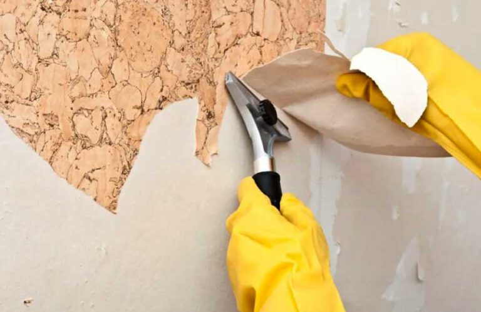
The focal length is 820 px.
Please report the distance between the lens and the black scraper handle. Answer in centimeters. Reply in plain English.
That's 102.8 cm.
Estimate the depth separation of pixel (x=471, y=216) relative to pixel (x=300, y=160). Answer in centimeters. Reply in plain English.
Something like 29.2 cm.
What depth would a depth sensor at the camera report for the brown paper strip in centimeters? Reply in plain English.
Somewhere near 111.0 cm.
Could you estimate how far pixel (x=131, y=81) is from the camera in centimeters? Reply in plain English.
Maybe 96.0 cm.
